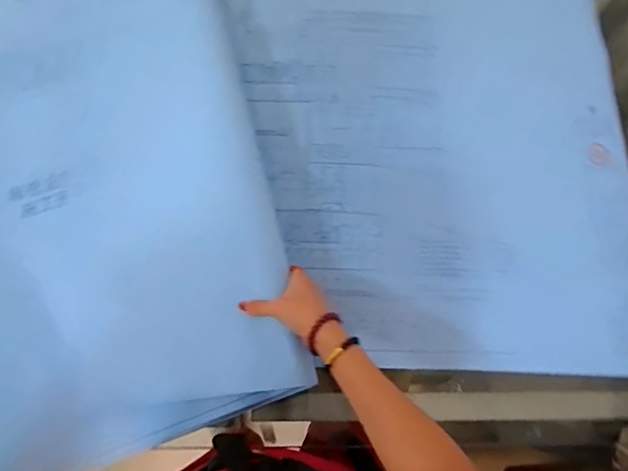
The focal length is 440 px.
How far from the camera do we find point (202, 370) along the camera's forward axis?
0.63 metres

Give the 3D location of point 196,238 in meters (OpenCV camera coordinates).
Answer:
(-0.183, 0.004, 0.679)

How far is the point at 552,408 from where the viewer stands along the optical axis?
0.66m

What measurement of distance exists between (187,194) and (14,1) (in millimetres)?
545

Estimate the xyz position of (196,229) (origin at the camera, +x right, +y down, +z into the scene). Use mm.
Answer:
(-182, -11, 680)

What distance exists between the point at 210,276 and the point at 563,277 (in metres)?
0.53

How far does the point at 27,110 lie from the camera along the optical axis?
74.8 cm

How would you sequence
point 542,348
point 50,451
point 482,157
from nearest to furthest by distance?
point 50,451 < point 542,348 < point 482,157

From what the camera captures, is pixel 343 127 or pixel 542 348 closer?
pixel 542 348

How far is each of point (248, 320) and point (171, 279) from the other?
138 millimetres

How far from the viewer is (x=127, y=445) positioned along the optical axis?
1.943 ft

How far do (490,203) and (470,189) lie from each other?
37mm

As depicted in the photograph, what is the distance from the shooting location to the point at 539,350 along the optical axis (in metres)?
0.65

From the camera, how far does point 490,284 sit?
690 millimetres

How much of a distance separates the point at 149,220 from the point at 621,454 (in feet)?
2.45

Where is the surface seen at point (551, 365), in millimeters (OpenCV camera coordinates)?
(333, 181, 641)

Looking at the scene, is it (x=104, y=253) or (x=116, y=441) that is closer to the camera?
(x=116, y=441)

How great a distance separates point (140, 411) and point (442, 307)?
45.9cm

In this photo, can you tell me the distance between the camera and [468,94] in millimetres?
750

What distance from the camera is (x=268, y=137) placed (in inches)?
28.44

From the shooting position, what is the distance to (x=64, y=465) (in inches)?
22.75

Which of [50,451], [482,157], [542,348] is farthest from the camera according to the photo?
[482,157]

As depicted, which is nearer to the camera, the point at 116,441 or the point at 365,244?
the point at 116,441
